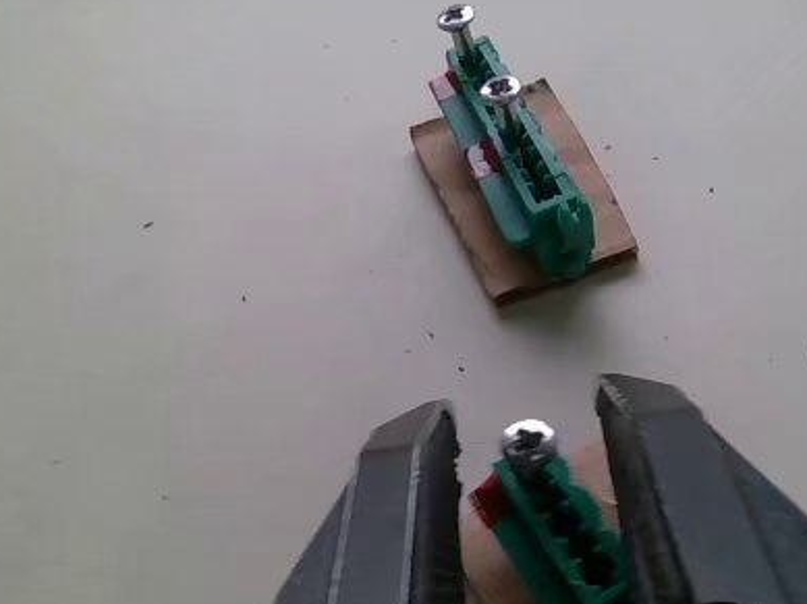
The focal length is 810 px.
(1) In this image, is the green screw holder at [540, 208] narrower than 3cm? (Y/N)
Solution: Y
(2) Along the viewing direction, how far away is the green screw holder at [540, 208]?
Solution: 12.2cm
